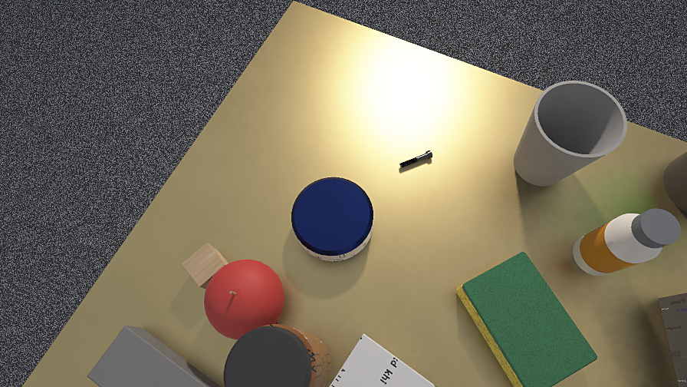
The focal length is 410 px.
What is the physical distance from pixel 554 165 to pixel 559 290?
127 mm

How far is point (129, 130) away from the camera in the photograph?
135.5cm

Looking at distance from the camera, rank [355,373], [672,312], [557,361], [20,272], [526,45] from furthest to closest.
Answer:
1. [526,45]
2. [20,272]
3. [672,312]
4. [557,361]
5. [355,373]

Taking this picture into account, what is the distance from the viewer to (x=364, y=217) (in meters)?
0.417

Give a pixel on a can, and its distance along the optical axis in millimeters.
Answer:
(333, 219), 419 millimeters

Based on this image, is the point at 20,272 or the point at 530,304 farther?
the point at 20,272

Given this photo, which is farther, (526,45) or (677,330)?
(526,45)

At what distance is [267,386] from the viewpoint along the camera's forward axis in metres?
0.262

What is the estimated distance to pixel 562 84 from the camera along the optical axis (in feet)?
1.283

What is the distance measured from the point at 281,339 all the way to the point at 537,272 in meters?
0.253

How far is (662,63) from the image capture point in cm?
134.0

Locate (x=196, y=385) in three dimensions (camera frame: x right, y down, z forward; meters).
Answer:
(-0.132, 0.173, 0.372)

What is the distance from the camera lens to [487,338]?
1.287 feet

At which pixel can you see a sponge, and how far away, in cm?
[525, 324], 37.3 cm

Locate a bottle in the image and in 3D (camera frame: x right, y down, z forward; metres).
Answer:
(626, 241), at (0.239, 0.041, 0.349)

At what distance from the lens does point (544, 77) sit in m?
1.345

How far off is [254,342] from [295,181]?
231 mm

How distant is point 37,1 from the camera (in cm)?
158.7

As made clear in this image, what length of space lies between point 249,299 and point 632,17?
1.652 metres

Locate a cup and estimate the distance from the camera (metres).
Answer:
[571,128], 0.436 metres

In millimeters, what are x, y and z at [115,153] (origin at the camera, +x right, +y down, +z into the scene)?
(-733, -129, 1327)
